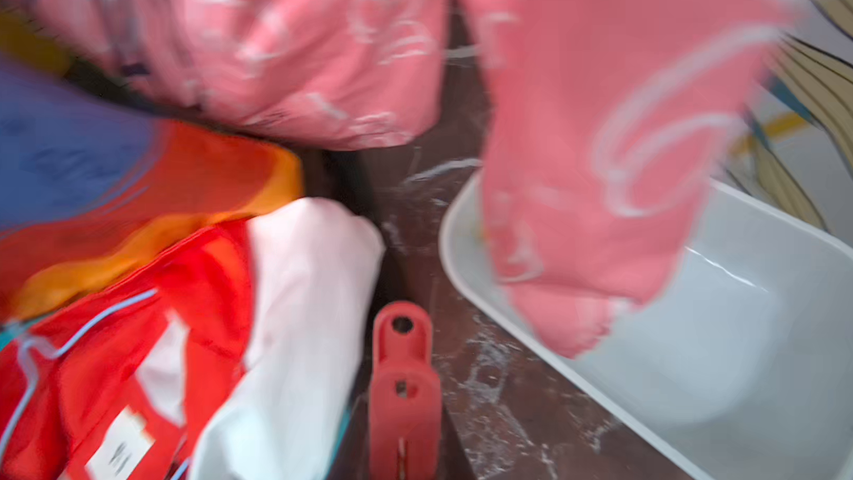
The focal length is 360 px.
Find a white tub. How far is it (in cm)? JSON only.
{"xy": [776, 392], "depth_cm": 23.1}
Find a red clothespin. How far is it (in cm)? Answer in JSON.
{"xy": [404, 392], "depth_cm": 6.5}
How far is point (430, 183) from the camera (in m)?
0.368
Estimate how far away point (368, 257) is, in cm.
23.4
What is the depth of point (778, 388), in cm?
23.1
